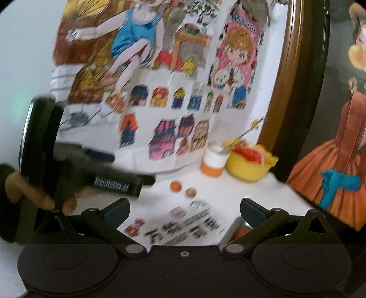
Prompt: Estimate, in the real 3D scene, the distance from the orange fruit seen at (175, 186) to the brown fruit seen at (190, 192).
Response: 4.6cm.

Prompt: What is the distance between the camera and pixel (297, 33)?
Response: 44.5cm.

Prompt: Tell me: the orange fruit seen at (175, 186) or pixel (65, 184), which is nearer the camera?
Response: Pixel (65, 184).

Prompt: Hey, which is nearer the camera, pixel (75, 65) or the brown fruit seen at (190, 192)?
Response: Pixel (75, 65).

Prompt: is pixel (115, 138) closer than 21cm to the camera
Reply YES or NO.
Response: NO.

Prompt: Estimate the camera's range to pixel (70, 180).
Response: 14.8cm.

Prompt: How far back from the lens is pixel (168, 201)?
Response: 43.1cm.

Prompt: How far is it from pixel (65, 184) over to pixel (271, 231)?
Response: 18.6cm.

